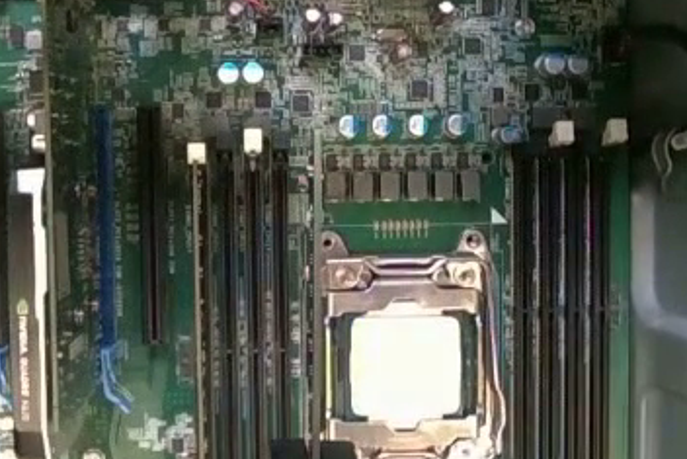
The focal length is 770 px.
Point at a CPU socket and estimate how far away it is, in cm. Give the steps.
Position in the image: (414, 389)
Edge pixels: (328, 359), (496, 354)
Size in the image = sqrt((496 - 328)^2 + (359 - 354)^2) = 168 px
Physical size ≈ 6.6 cm
Depth = focal length * physical size / size in the image = 770 * 6.6 / 168 = 30.2 cm
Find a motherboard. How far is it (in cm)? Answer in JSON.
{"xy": [123, 243], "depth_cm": 29.7}
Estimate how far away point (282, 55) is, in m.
0.295
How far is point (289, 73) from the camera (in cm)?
29.6
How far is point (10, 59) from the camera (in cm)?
29.4
